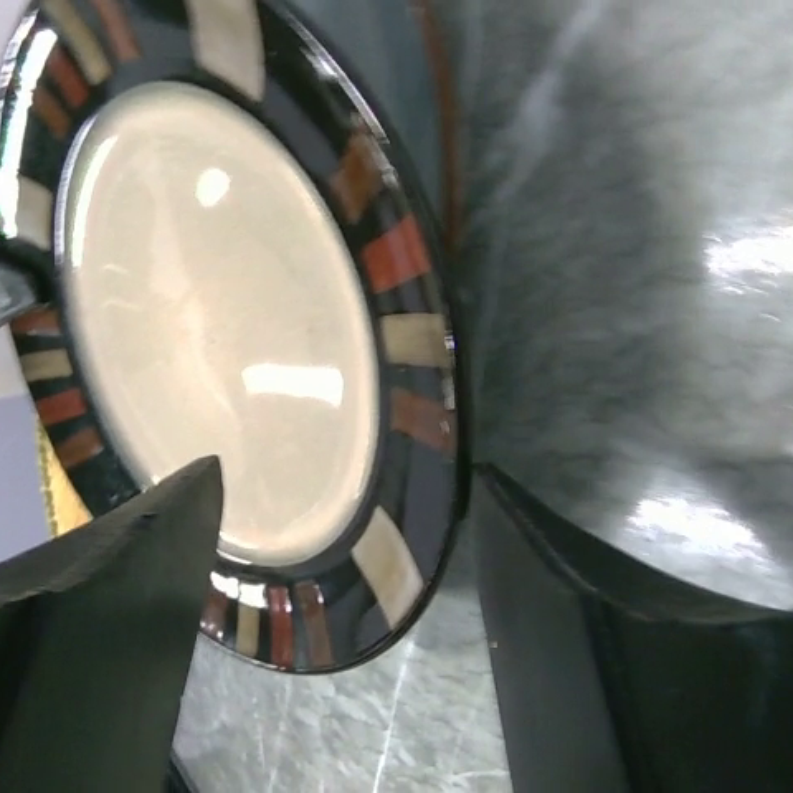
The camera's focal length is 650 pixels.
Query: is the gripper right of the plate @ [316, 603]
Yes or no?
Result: Yes
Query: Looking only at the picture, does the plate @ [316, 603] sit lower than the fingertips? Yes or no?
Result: Yes
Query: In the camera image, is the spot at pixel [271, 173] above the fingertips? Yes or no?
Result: Yes
